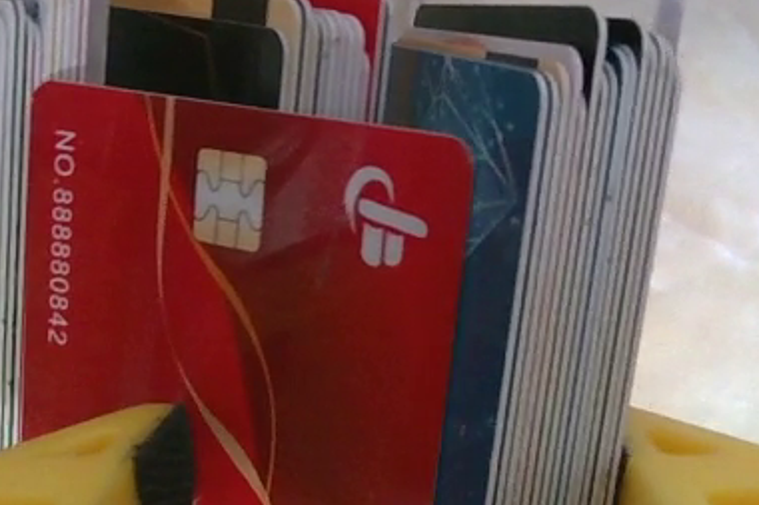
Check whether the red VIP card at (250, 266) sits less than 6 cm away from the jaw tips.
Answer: yes
